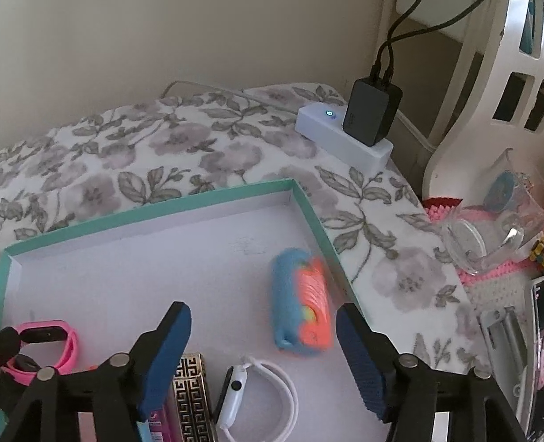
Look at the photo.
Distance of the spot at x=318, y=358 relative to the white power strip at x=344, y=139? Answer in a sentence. The actual distance between the white power strip at x=344, y=139 and the spot at x=318, y=358 is close to 8.7 inches.
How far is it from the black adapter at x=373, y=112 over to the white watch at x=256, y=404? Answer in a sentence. The vector from the black adapter at x=373, y=112 to the white watch at x=256, y=404 has a length of 10.5 inches.
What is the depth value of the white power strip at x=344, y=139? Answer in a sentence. From the viewpoint of this photo, the white power strip at x=344, y=139 is 11.1 inches away.
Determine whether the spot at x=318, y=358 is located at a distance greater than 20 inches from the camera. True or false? false
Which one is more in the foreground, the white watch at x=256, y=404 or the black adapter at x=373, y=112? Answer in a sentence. Between the white watch at x=256, y=404 and the black adapter at x=373, y=112, the one closer to the camera is the white watch.
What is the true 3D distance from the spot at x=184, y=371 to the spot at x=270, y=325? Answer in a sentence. The direct distance between the spot at x=184, y=371 and the spot at x=270, y=325 works out to 2.6 inches.
